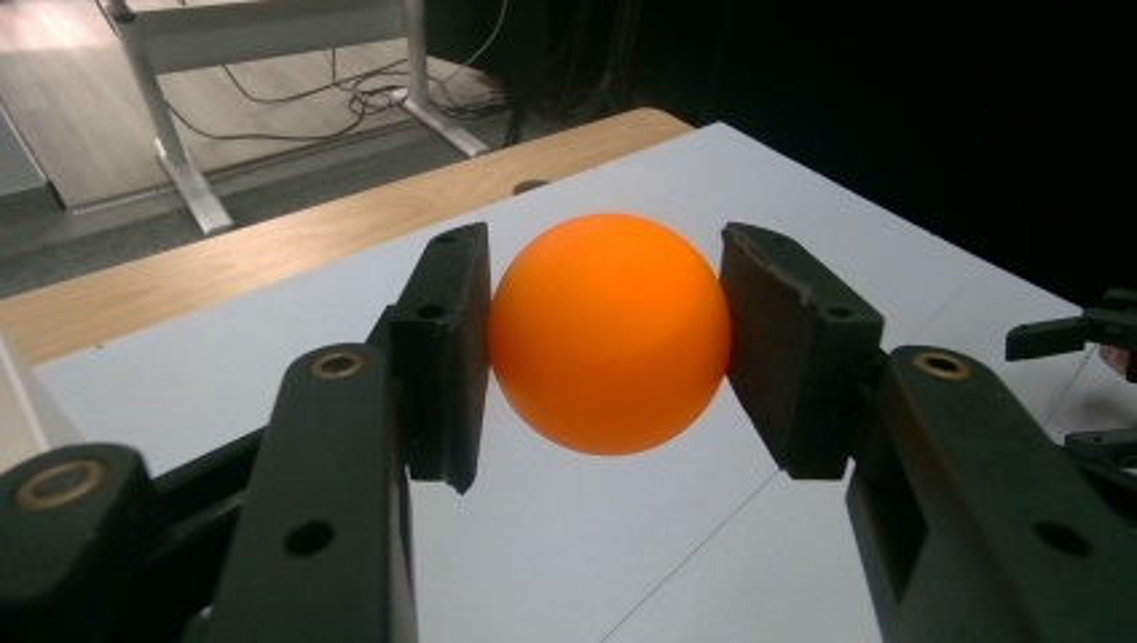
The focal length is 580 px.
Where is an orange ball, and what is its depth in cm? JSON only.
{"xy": [610, 314], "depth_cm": 9.3}
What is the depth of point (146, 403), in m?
0.310
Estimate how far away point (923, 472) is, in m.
0.064
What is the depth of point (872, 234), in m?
0.526
